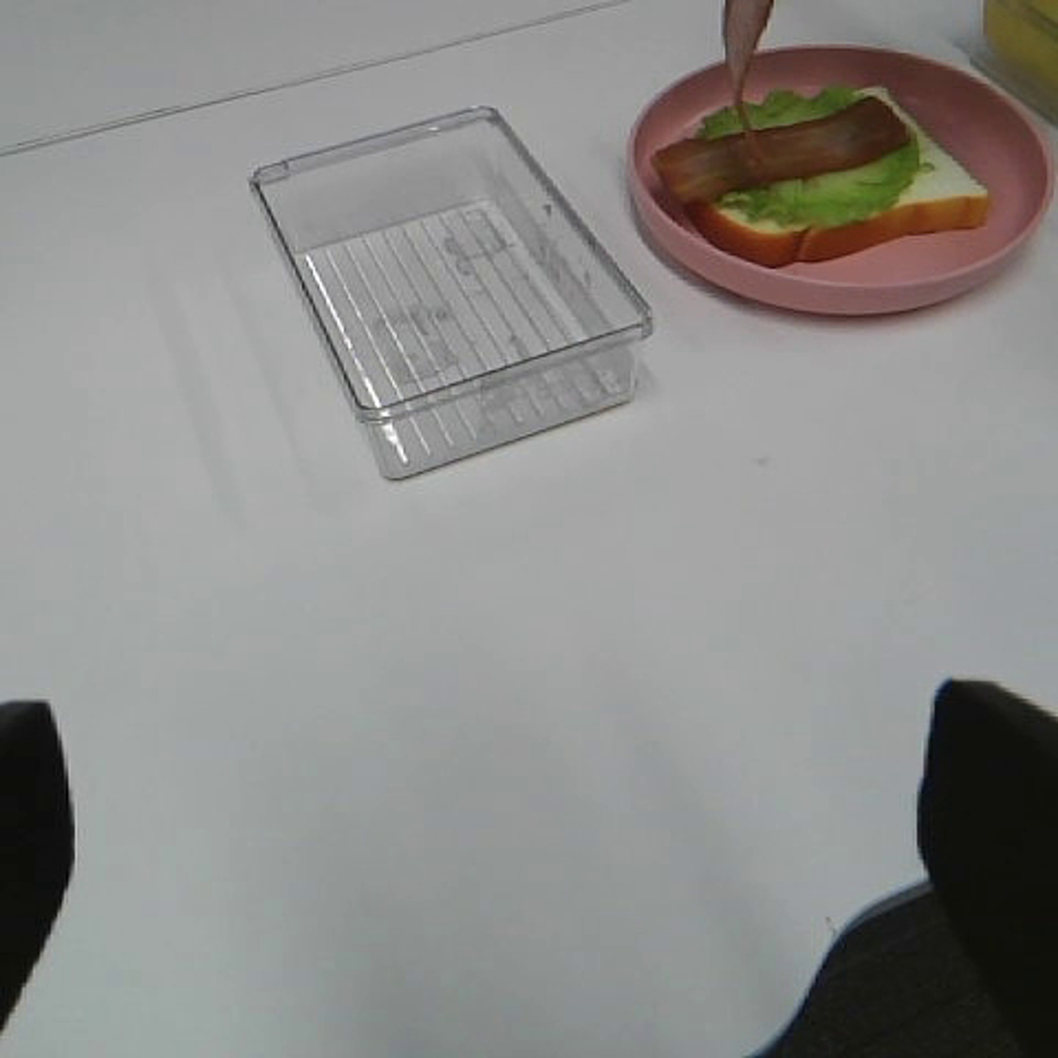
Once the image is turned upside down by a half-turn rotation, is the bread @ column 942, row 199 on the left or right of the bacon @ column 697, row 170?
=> Left.
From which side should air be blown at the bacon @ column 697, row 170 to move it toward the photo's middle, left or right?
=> Right.
